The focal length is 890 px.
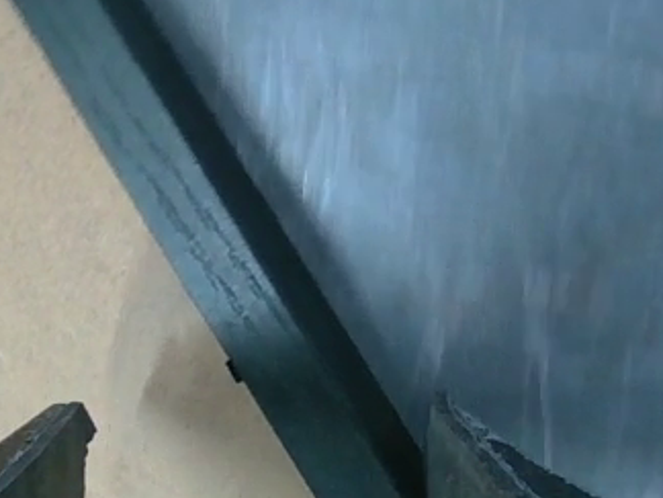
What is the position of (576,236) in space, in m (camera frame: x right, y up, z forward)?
(0.038, 0.002, 0.141)

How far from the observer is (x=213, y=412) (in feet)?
0.540

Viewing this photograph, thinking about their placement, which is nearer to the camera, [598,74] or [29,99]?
[598,74]

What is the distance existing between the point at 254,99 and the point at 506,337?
0.059m

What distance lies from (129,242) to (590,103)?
8.1cm

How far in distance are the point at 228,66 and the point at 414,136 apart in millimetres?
35

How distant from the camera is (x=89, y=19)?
0.156 meters

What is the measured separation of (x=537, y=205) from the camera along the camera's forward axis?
143 millimetres

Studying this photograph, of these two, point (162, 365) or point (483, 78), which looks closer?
point (483, 78)

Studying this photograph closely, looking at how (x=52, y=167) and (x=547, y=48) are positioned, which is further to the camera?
(x=52, y=167)

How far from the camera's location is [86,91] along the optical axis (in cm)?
15.7

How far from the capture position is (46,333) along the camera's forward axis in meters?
0.170

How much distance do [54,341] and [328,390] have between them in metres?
0.058

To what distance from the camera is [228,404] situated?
0.536 ft

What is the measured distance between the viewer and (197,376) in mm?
163

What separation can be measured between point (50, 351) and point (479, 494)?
96 mm

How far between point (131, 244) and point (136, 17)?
0.040 m

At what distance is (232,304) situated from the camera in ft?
0.505

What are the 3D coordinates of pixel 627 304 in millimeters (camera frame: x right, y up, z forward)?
(45, -9, 140)

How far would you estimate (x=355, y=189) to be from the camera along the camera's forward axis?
0.152m

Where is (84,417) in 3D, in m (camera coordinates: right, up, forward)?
(-0.040, -0.027, 0.140)
